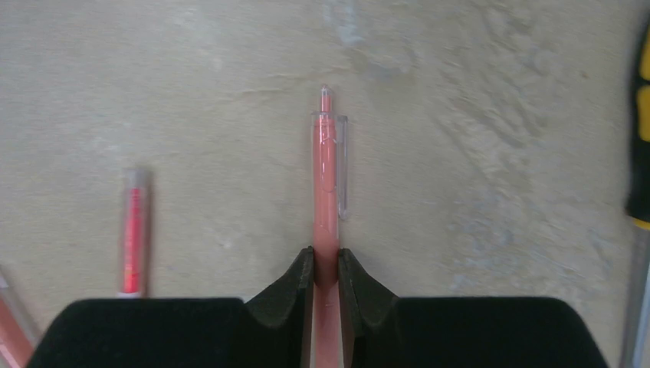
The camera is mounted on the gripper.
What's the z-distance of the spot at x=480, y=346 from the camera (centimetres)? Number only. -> 3.2
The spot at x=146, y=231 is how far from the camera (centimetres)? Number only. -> 14.5
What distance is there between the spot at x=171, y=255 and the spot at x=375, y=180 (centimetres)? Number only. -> 9.8
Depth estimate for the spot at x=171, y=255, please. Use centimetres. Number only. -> 14.9
